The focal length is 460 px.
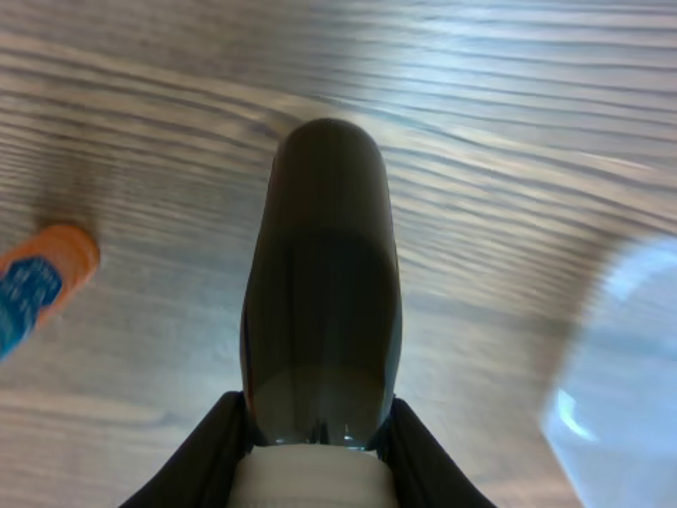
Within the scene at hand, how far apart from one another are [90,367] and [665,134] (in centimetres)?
26.6

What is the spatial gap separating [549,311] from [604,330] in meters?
0.03

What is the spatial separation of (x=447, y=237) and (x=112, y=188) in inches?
5.51

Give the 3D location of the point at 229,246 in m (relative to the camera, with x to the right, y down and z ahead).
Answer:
(-0.047, -0.003, 0.192)

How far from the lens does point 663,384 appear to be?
22.7cm

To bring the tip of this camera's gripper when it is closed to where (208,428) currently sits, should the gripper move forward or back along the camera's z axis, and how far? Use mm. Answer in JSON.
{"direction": "back", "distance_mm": 20}

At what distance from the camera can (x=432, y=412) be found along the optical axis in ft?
0.75

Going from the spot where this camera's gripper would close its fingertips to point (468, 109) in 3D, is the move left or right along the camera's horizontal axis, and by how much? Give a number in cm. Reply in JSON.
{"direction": "right", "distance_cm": 5.5}

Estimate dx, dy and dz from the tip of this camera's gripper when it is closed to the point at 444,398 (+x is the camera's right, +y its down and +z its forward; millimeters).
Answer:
(58, 37, 131)

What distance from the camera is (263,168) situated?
0.593 ft

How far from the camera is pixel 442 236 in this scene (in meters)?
0.19

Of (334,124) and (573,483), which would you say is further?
(573,483)

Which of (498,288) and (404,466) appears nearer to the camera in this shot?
(404,466)

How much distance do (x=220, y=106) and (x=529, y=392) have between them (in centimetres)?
19.2

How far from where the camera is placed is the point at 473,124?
0.584 feet

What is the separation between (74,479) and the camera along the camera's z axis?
0.24 metres

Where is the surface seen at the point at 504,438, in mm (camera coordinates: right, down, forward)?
(84, 94, 237)

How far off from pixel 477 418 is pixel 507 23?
0.18 m

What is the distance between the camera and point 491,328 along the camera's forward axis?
0.21m

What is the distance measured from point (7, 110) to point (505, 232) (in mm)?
204

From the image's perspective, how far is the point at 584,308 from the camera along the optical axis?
210 millimetres

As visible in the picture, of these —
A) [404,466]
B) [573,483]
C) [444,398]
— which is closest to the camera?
[404,466]

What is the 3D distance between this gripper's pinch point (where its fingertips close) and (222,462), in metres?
0.03

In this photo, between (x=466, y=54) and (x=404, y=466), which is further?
(x=466, y=54)

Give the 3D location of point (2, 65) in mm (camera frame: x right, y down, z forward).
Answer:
(-125, -70, 162)

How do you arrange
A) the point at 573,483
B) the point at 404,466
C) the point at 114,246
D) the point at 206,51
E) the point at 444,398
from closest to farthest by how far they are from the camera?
1. the point at 404,466
2. the point at 206,51
3. the point at 114,246
4. the point at 444,398
5. the point at 573,483

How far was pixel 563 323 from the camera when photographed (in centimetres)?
21.3
